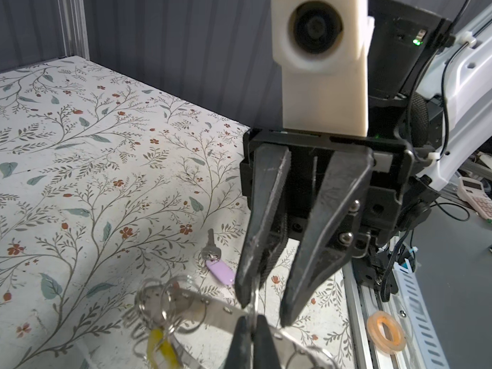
- Which side would I find the lilac key at (x=211, y=254) on relative to my fingers, left or right?
(1) left (2) right
- 1
- How far to go forward till I'm level with the lilac key at (x=211, y=254)?
(1) 0.19 m (2) 0.04 m (3) 0.41 m (4) 0.09 m
- 1
